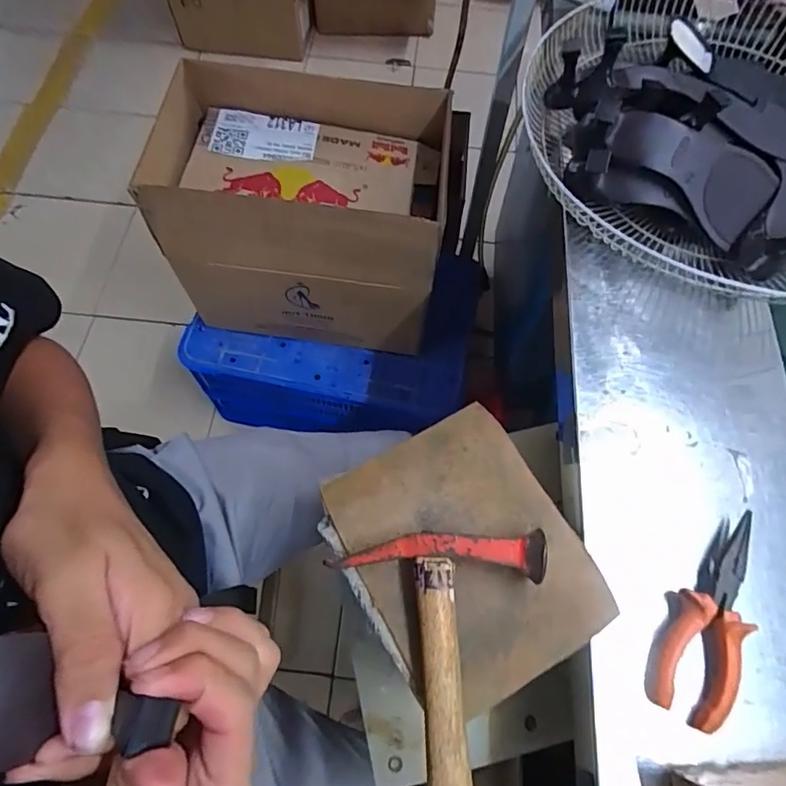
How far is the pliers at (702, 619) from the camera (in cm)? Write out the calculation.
Edge pixels: (751, 511), (687, 723)
Actual size across the line of sight ≈ 16.3 cm
Apparent size = sqrt((751 - 687)^2 + (723 - 511)^2) = 221 px
Focal length ≈ 500 px
Distance from the camera = focal length * actual size / apparent size = 500 * 16.3 / 221 = 36.9 cm
